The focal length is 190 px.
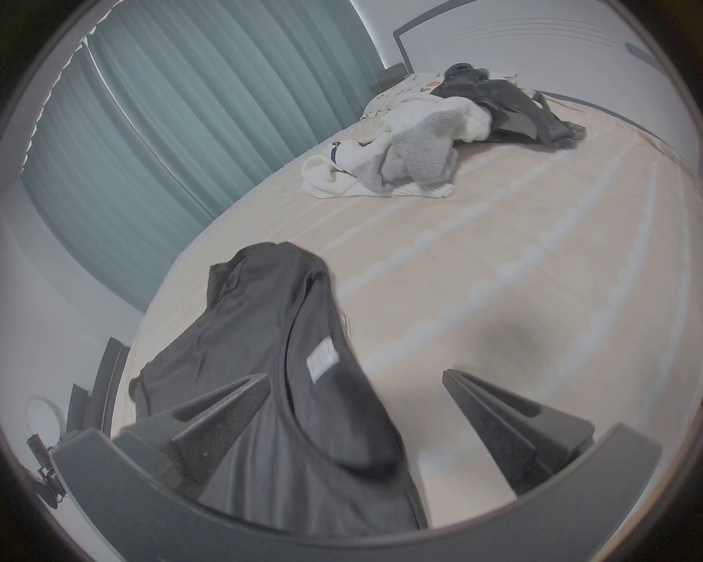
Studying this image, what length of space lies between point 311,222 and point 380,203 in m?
0.119

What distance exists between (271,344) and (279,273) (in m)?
0.089

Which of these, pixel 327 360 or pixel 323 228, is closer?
pixel 327 360

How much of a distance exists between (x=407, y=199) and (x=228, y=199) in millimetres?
1542

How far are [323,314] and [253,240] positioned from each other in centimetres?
30.8

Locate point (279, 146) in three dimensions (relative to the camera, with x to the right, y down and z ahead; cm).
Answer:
(-50.7, -96.0, 113.2)

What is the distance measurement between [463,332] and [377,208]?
0.619 ft

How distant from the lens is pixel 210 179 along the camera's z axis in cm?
110.2

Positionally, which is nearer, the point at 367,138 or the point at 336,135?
the point at 367,138

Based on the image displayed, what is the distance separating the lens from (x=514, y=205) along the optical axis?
5.84 inches

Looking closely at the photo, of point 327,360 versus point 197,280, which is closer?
point 327,360

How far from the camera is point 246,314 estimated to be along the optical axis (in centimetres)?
22.4

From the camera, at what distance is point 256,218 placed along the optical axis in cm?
48.5

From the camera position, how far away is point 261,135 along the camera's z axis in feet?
3.401

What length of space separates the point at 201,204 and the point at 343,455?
1.749m

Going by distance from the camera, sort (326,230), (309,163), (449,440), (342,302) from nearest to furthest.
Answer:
1. (449,440)
2. (342,302)
3. (326,230)
4. (309,163)

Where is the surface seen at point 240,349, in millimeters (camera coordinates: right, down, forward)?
(-128, 78, 194)

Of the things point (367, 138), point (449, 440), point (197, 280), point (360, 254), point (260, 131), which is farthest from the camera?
point (260, 131)

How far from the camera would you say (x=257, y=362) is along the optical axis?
171 millimetres

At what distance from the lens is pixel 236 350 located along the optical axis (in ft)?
0.639

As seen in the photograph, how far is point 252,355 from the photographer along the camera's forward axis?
0.588ft

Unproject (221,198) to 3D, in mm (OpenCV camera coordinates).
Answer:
(-1006, -641, 1225)

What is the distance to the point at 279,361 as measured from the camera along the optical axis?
0.522 ft
